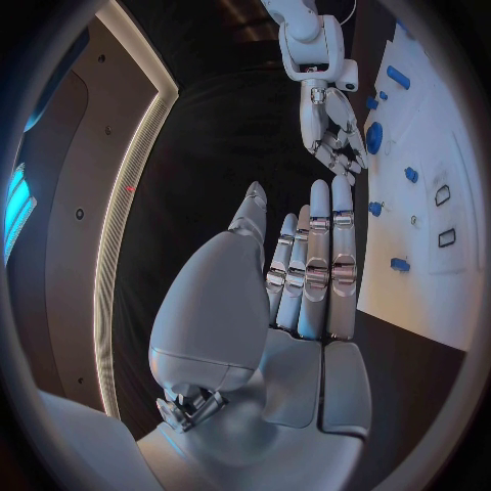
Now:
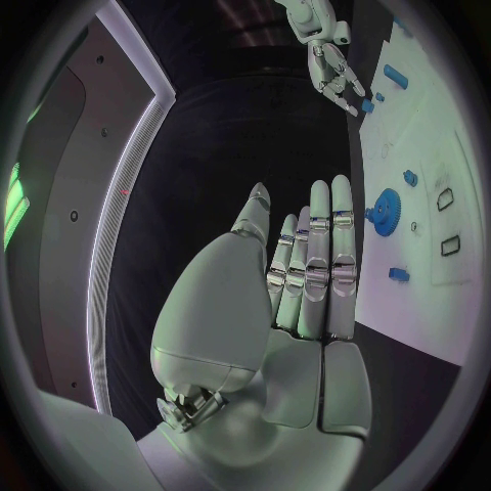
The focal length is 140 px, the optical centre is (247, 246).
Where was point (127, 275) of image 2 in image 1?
[133, 271]
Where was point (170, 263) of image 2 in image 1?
[177, 257]
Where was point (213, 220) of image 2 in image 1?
[219, 214]
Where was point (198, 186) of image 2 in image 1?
[204, 181]
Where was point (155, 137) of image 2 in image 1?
[159, 134]
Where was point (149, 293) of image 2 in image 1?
[156, 287]
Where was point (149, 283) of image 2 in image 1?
[156, 278]
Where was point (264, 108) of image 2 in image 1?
[268, 103]
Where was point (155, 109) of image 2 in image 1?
[158, 106]
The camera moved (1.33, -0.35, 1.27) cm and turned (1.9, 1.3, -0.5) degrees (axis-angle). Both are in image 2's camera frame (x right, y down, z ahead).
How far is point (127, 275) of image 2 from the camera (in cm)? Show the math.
In image 1: (133, 271)
Lens distortion: too large to triangulate
Estimated depth ≈ 80.7 cm
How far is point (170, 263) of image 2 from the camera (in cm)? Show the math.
In image 1: (177, 257)
Lens distortion: too large to triangulate
Estimated depth ≈ 70.2 cm
